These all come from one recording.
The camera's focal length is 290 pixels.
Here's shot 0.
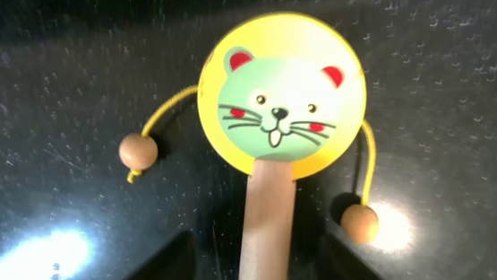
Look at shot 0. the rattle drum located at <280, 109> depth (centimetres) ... 8
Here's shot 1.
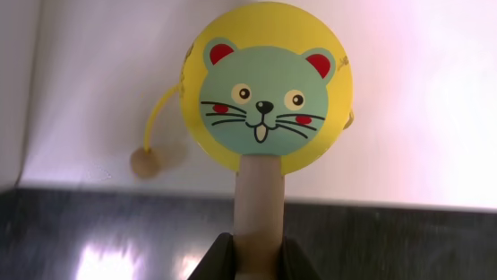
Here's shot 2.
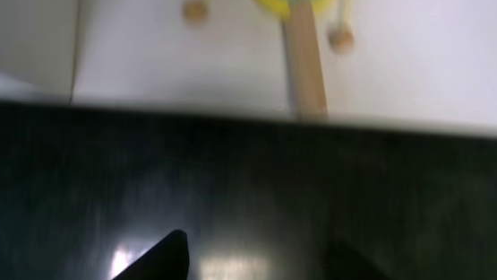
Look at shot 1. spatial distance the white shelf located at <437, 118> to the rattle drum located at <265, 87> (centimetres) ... 14
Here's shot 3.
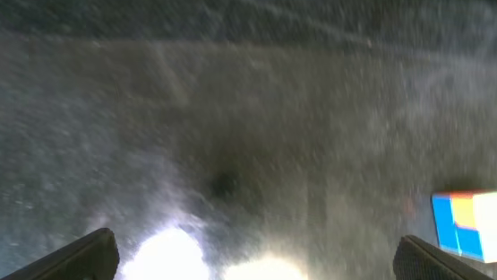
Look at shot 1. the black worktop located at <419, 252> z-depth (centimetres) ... 27
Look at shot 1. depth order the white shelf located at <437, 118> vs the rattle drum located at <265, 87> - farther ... white shelf
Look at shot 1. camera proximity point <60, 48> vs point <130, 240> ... point <60, 48>
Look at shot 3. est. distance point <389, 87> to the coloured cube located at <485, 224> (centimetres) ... 15
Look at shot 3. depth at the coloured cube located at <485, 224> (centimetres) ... 23
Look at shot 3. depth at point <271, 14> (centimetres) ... 30
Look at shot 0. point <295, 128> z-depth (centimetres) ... 8
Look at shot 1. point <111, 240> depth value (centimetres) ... 20
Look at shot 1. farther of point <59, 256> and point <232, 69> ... point <59, 256>
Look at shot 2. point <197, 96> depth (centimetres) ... 24
